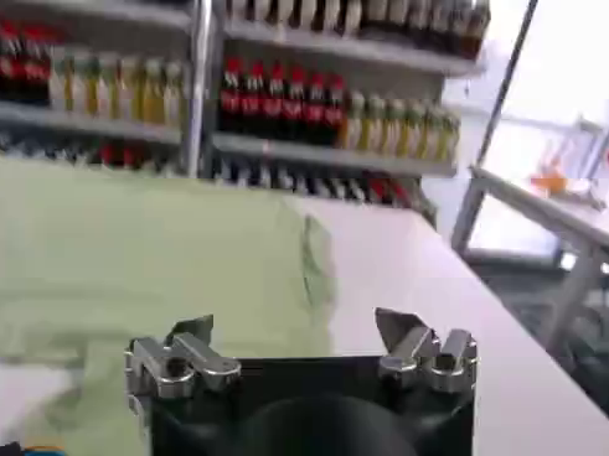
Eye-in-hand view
How much distance separates the camera from the surface at (445, 192) (millimeters)?
The camera is 2219 millimetres from the surface at (445, 192).

what is distance between the surface at (506, 373) and the surface at (496, 398)
Give it in millimeters.
roughly 33 millimetres

What is the depth value of the surface at (506, 373) (millimeters)?
Depth: 322 millimetres.

